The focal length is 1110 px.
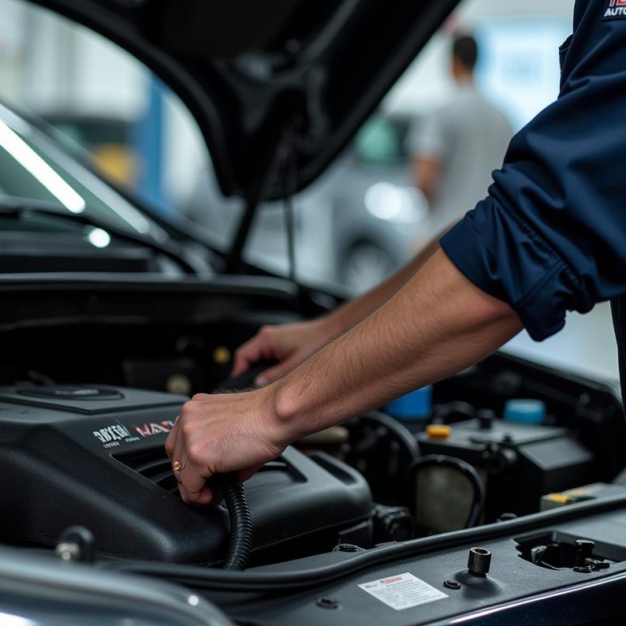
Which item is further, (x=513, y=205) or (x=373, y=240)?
(x=373, y=240)

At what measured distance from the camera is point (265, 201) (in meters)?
2.32

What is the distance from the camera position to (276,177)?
2237mm

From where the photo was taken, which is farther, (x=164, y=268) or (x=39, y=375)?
(x=164, y=268)

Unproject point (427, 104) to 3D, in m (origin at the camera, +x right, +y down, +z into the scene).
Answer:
(1.18, -2.15, 11.41)

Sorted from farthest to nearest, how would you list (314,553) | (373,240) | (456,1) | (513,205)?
(373,240), (456,1), (314,553), (513,205)

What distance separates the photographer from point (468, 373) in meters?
2.03

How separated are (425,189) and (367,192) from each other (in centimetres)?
371

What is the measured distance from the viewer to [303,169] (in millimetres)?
2268

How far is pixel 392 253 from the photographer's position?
798cm

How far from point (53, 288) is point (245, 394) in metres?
0.58

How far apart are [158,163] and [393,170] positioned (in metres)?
2.48

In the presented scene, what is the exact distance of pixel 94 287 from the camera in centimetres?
168

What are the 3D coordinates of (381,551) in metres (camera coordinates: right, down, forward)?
(0.07, 0.24, 1.13)

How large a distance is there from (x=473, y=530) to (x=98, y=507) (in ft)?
1.40

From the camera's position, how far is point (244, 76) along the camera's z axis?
2114 millimetres

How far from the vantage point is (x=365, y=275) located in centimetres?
812

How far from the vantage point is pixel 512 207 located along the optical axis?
3.24ft

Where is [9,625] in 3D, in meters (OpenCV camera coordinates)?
(-0.21, 0.21, 0.75)

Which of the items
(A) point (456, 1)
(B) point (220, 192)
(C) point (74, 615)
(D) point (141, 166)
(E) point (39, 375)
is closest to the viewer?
(C) point (74, 615)

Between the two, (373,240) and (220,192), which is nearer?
(220,192)

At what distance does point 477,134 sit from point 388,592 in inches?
140

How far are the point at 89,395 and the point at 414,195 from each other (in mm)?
7003
